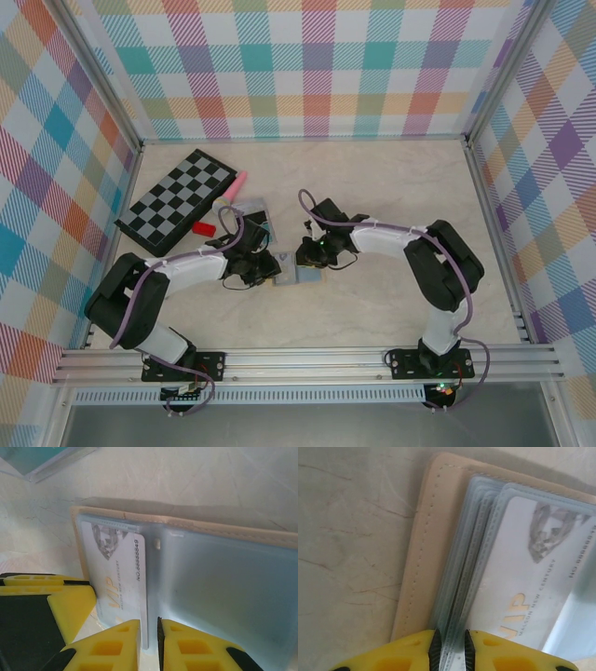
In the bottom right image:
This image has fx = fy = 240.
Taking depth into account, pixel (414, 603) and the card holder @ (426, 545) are 2 centimeters apart.
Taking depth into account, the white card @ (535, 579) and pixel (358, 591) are 7 centimeters apart.
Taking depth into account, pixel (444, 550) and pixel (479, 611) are 3 centimeters apart.
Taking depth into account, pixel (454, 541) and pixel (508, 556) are 2 centimeters apart.
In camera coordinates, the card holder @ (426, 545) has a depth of 8 centimeters.
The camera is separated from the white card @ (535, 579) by 10 centimeters.
